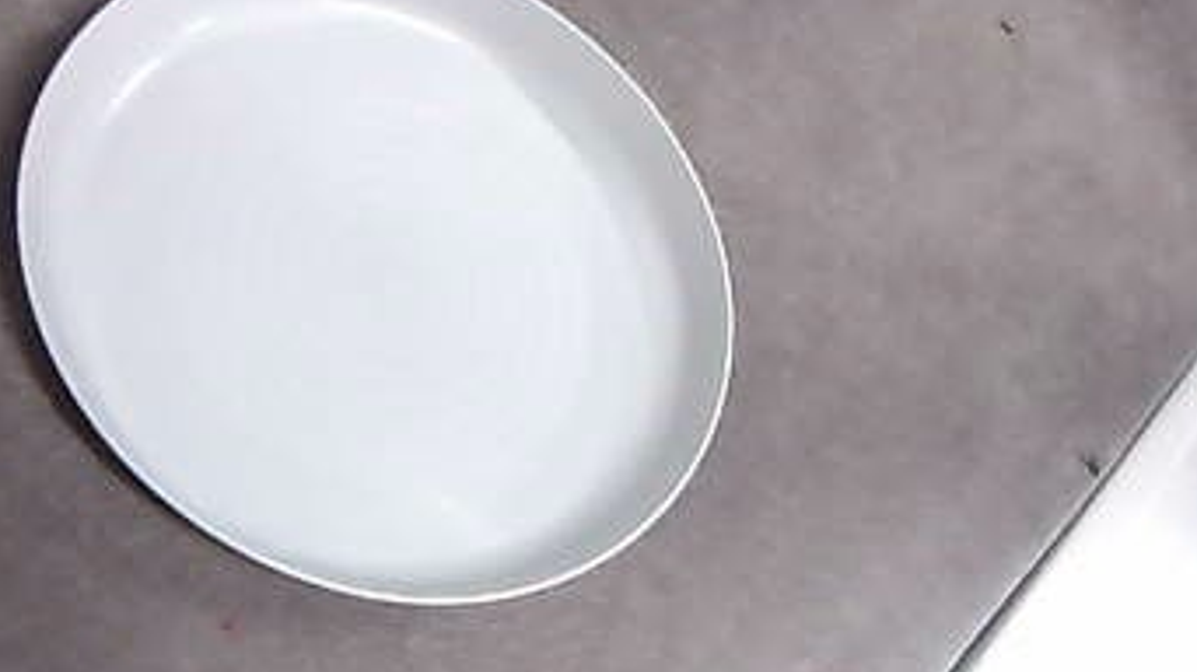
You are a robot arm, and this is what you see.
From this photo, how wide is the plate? approx. 0.188 m
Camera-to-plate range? approx. 0.419 m
